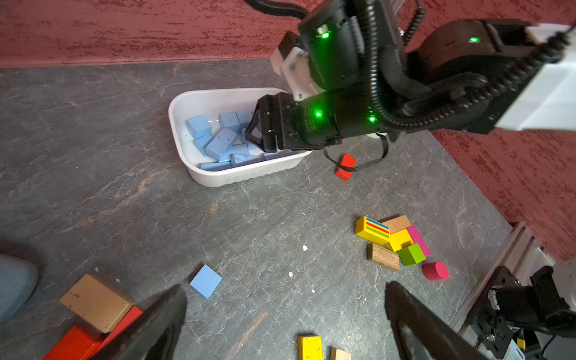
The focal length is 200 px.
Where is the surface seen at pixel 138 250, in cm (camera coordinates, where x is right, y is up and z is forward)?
(-20.2, -9.3, 27.8)

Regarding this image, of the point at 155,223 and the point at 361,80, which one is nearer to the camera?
the point at 361,80

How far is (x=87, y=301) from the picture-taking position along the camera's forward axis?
0.218 meters

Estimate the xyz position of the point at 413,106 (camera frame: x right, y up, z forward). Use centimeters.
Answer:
(10.5, 5.5, 16.6)

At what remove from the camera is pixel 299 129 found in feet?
0.837

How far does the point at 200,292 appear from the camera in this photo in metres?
0.265

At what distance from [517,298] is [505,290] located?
0.030m

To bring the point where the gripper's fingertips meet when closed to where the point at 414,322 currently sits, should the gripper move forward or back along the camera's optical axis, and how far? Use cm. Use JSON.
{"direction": "back", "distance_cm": 2.0}

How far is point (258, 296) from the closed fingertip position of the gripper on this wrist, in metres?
0.234

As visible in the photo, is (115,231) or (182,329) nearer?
(182,329)

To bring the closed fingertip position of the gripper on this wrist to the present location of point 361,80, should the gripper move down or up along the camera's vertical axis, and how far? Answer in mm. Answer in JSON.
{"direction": "up", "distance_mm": 129}

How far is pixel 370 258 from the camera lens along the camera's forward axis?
0.375m

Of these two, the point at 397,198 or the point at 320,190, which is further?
the point at 397,198

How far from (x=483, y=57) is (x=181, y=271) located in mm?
374

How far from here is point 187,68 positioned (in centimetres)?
46.5

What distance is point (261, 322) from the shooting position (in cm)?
28.3

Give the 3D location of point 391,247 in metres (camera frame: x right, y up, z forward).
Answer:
(0.205, -0.126, 0.394)

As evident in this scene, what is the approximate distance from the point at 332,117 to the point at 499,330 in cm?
51.0

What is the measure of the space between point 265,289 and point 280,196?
0.150m

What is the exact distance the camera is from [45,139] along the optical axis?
1.002ft

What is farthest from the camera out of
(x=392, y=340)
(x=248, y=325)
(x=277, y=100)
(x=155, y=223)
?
(x=392, y=340)

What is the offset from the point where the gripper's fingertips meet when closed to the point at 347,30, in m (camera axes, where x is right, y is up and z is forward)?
(0.047, 0.155, 0.057)

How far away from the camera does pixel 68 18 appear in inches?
13.53

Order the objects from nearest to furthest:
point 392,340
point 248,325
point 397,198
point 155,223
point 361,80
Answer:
point 361,80, point 248,325, point 155,223, point 392,340, point 397,198

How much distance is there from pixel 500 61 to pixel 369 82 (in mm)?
83

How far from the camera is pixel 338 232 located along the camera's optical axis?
1.271 ft

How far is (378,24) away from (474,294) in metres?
0.535
